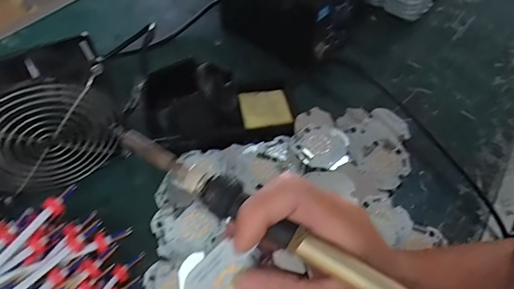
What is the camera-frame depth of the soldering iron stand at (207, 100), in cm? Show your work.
Edges: (155, 138), (292, 121)
Physical size across the line of sight ≈ 13.2 cm
Apparent size = sqrt((292 - 155)^2 + (138 - 121)^2) = 138 px
Focal length ≈ 390 px
Distance = focal length * physical size / apparent size = 390 * 13.2 / 138 = 37.3 cm
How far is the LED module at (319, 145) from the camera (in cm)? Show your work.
Edges: (290, 145), (349, 145)
Physical size across the line of sight ≈ 5.7 cm
Apparent size = 349 - 290 = 59 px
Distance = focal length * physical size / apparent size = 390 * 5.7 / 59 = 37.7 cm
